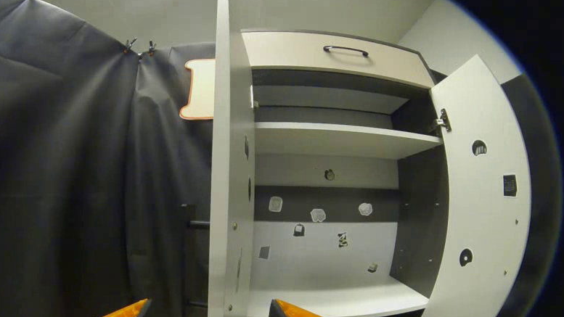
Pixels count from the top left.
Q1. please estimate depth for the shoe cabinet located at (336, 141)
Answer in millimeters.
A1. 553 millimeters

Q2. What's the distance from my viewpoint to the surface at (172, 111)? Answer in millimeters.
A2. 744 millimeters

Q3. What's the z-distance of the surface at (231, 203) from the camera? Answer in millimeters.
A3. 190 millimeters

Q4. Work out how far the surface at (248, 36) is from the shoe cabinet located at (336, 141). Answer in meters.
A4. 0.350 meters

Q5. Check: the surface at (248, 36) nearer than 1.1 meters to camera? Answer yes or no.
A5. yes

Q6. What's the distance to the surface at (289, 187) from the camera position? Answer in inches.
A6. 27.6 inches

